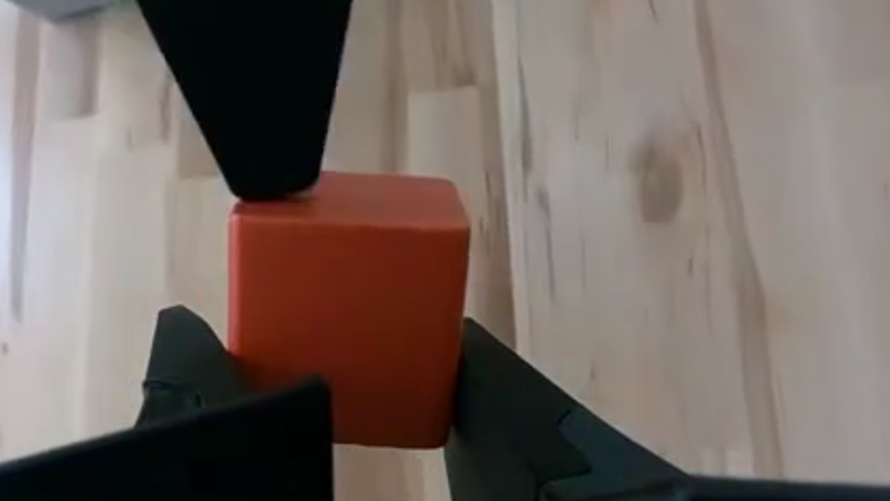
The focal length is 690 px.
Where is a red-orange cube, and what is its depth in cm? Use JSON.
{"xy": [349, 254], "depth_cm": 8.4}
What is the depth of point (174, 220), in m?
0.357
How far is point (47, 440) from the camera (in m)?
0.354
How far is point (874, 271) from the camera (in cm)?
26.2
